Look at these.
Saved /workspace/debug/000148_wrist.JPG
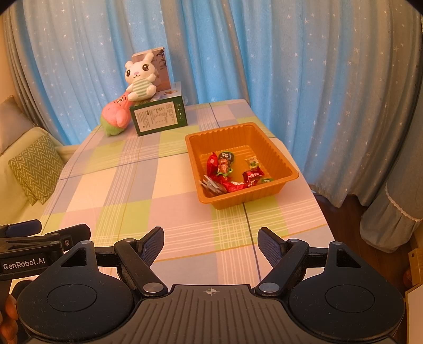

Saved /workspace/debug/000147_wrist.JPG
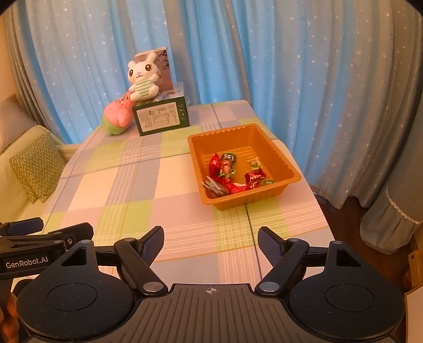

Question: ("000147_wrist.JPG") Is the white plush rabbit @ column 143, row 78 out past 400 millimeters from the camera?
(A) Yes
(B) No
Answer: A

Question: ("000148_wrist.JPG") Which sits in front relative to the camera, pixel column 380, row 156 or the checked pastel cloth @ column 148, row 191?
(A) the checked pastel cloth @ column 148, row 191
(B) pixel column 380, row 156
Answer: A

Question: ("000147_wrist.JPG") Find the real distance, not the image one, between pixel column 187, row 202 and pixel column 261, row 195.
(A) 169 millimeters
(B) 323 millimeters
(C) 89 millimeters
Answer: A

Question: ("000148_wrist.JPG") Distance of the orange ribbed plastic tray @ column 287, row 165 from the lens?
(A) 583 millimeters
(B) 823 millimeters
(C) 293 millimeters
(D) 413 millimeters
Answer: D

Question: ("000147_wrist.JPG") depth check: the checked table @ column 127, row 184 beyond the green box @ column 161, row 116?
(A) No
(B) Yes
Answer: A

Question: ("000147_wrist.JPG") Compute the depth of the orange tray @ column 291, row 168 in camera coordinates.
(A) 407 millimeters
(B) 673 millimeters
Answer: A

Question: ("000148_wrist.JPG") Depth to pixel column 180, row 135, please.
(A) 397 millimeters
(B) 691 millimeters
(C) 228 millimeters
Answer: B

